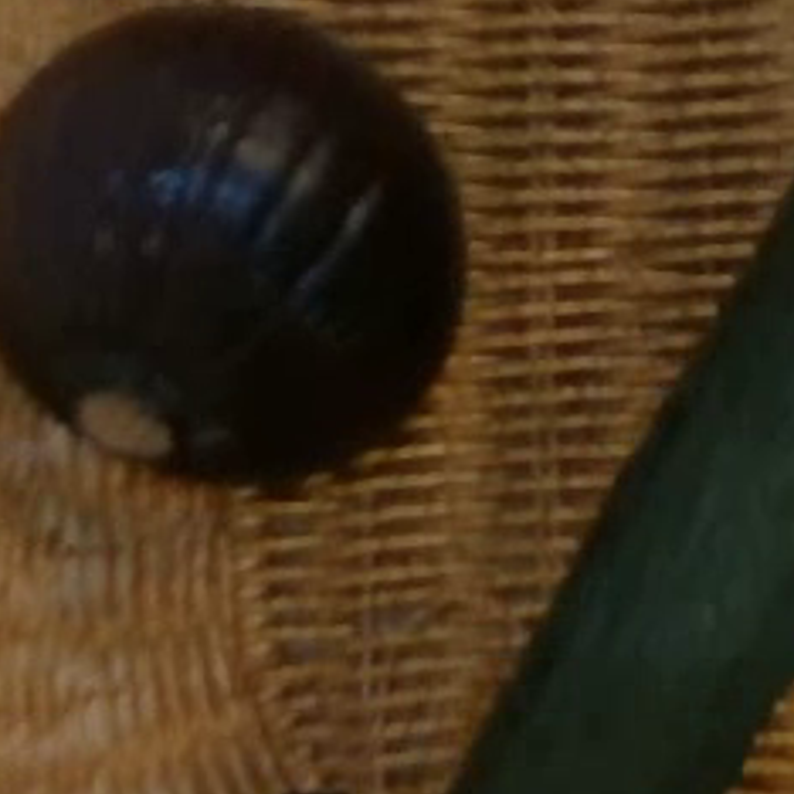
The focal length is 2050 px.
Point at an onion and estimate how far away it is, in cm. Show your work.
Position in the image: (218, 239)
Edges: (217, 8), (217, 480)
Size in pixels = 480 - 8 = 472 px
True size ≈ 7.4 cm
Depth = focal length * true size / size in pixels = 2050 * 7.4 / 472 = 32.1 cm
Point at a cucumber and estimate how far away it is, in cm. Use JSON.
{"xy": [792, 429], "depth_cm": 29.3}
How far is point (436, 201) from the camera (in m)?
0.32
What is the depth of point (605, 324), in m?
0.36
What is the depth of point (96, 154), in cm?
30.8
